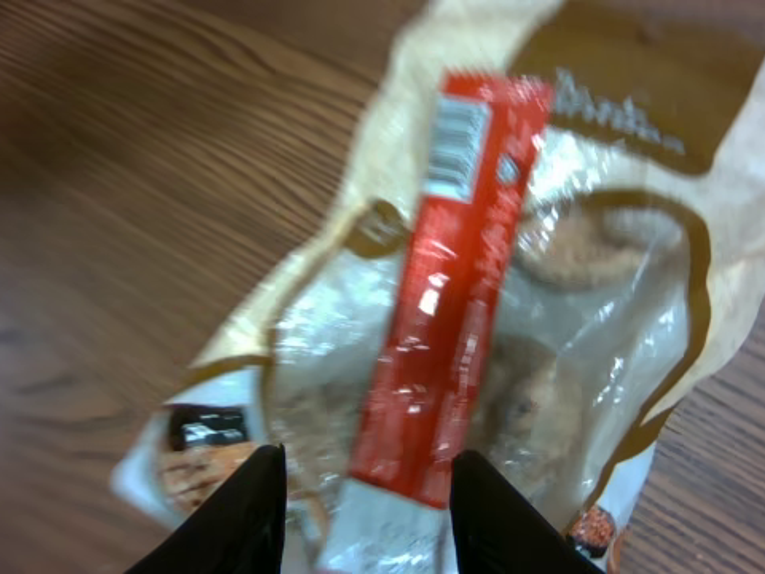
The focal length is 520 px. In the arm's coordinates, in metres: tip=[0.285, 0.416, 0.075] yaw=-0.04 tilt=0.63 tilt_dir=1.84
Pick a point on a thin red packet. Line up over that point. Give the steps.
Thin red packet: pixel (493, 106)
Where the gripper would land: (408, 443)
Error right in the picture ≈ 0.024 m
Error up in the picture ≈ 0.097 m
Picture right, in the arm's axes = (cos(yaw), sin(yaw)) = (cos(-0.04), sin(-0.04)) = (0.999, -0.040)
Picture up, in the arm's axes = (-sin(yaw), cos(yaw)) = (0.040, 0.999)
Move = error right × picture right + error up × picture up = 0.024 × (0.999, -0.040) + 0.097 × (0.040, 0.999) = (0.028, 0.096) m
Goal = tip + move = (0.285, 0.416) + (0.028, 0.096) = (0.313, 0.512) m
Length of the move = √(0.028² + 0.096²) = 0.100 m
Lined up before the move (within 0.02 m)? 0.100 ≥ 0.02, so no
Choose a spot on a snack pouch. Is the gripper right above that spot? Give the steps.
Snack pouch: pixel (708, 176)
Where the gripper would land: (408, 443)
Error right in the picture ≈ 0.081 m
Error up in the picture ≈ 0.072 m
Picture right, in the arm's axes = (cos(yaw), sin(yaw)) = (cos(-0.04), sin(-0.04)) = (0.999, -0.040)
Picture up, in the arm's axes = (-sin(yaw), cos(yaw)) = (0.040, 0.999)
Move = error right × picture right + error up × picture up = 0.081 × (0.999, -0.040) + 0.072 × (0.040, 0.999) = (0.084, 0.069) m
Goal = tip + move = (0.285, 0.416) + (0.084, 0.069) = (0.369, 0.485) m
Length of the move = √(0.084² + 0.069²) = 0.109 m
Lined up (within 0.02 m)? 0.109 ≥ 0.02, so no
